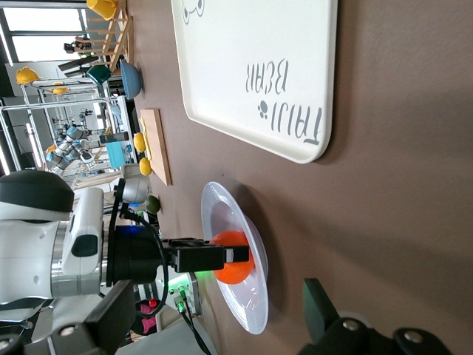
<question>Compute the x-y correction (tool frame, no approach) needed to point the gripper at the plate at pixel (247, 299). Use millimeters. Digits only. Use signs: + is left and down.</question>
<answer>[-26, 148]</answer>
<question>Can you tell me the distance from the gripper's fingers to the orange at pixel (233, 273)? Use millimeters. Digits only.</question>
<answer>228</answer>
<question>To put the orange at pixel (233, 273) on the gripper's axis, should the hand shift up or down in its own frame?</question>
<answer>down</answer>
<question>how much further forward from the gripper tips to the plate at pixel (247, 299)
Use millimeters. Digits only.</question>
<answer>241</answer>
